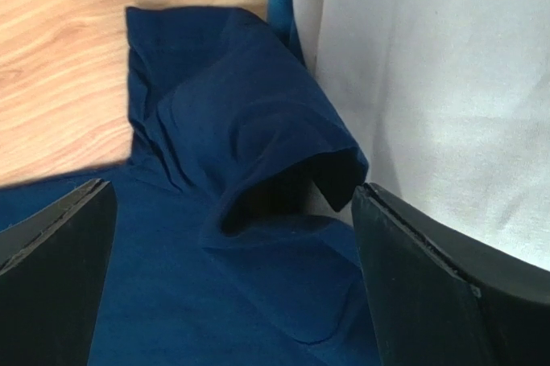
[INFO] lateral move to align with the tan t-shirt at x=546, y=52: 11.3 cm to the right
[INFO] the tan t-shirt at x=546, y=52 distance from viewpoint: 18.5 cm
